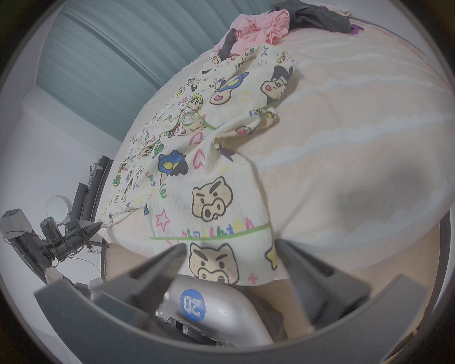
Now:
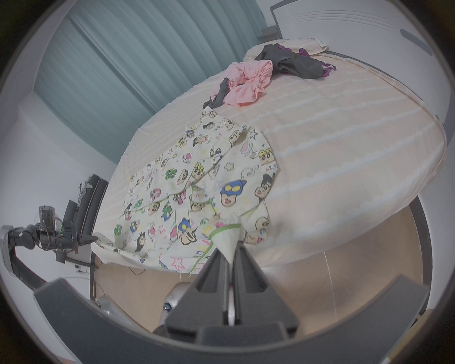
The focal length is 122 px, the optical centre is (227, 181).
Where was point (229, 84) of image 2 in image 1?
[236, 36]
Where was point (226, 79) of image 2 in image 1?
[232, 30]
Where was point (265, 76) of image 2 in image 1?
[281, 27]
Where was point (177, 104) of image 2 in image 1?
[181, 72]
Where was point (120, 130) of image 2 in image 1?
[126, 110]
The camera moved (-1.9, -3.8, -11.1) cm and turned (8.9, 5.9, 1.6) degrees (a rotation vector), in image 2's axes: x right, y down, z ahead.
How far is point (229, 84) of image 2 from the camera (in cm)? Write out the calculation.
In image 1: (236, 36)
Lens distortion: too large to triangulate
Depth: about 44.8 cm
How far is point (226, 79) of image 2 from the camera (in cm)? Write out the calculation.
In image 1: (232, 30)
Lens distortion: too large to triangulate
Depth: about 43.2 cm
